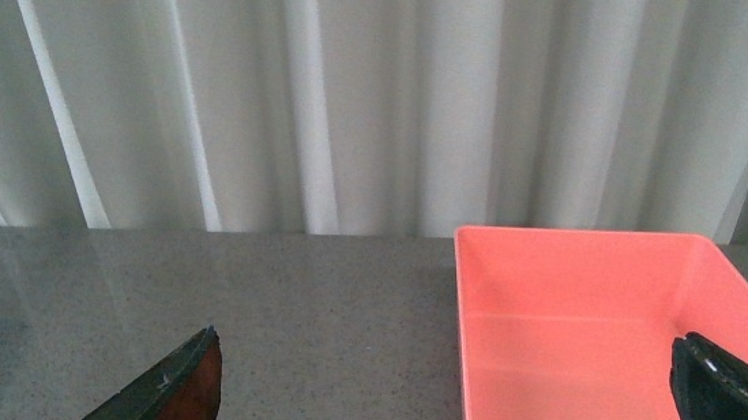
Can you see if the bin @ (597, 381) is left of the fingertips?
No.
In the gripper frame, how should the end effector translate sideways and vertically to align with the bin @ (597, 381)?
Right 18cm, down 30cm.
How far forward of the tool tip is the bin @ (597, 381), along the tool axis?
28cm.
